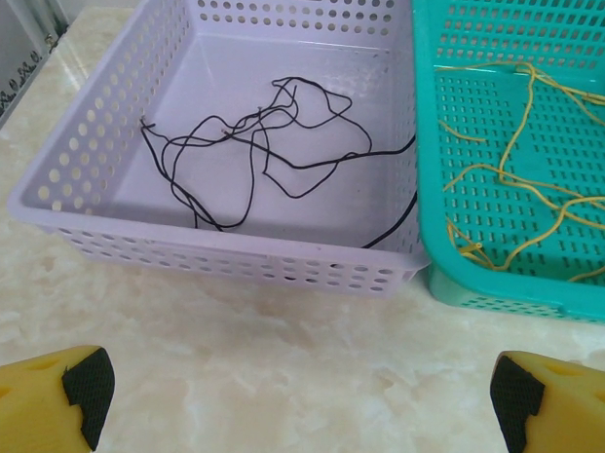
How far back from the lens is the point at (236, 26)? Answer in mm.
443
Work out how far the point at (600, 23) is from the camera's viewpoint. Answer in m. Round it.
0.38
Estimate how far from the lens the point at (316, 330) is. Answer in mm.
268
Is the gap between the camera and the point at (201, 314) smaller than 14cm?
no
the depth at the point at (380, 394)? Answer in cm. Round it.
25
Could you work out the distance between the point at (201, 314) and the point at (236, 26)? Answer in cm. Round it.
34
